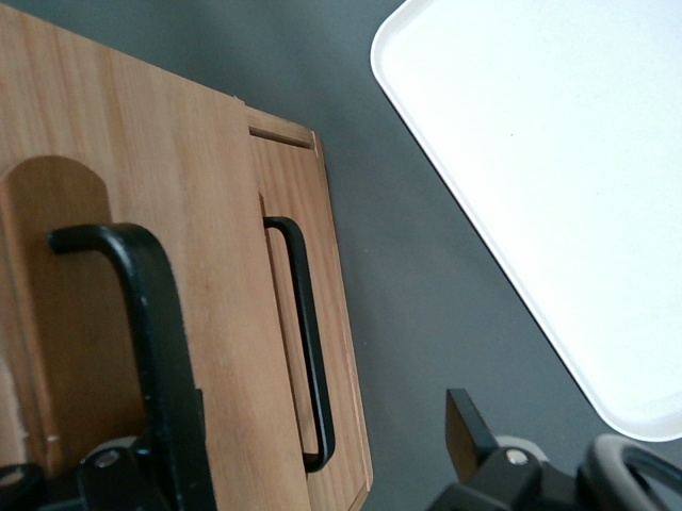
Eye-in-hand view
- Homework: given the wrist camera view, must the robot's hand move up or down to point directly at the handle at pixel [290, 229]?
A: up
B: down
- A: up
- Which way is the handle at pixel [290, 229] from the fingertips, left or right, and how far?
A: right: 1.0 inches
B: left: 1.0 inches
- B: left: 1.0 inches
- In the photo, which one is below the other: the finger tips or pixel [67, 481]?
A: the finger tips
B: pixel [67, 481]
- B: pixel [67, 481]
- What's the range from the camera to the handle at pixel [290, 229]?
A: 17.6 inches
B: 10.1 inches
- B: 10.1 inches
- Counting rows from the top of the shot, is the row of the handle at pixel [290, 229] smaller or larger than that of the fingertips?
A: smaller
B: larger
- A: smaller
